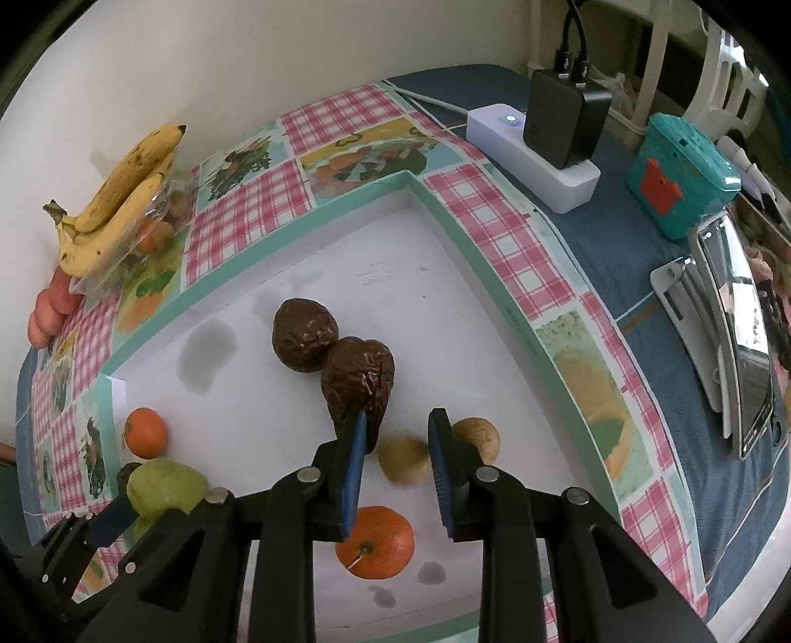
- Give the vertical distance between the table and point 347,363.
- 1.4 inches
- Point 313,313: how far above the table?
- 1.2 inches
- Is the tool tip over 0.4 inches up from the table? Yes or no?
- yes
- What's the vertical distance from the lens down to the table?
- 6.0 inches
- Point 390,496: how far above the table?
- 0.0 inches
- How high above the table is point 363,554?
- 1.2 inches
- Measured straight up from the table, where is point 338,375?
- 1.3 inches
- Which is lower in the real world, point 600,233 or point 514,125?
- point 600,233
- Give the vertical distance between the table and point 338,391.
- 1.2 inches
